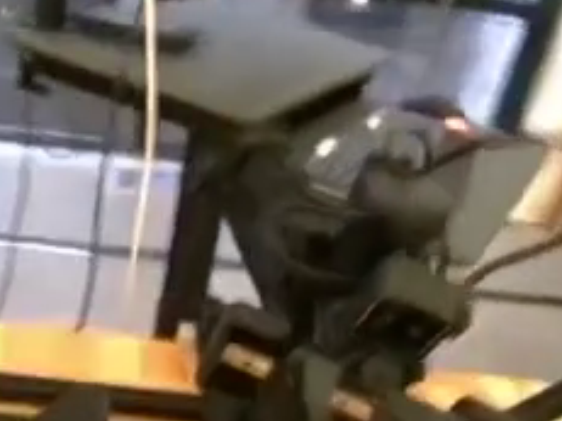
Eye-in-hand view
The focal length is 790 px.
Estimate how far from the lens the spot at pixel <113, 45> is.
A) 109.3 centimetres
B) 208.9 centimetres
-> A
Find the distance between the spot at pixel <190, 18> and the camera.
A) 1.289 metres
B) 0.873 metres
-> A
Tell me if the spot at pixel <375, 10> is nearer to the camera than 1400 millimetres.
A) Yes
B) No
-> B
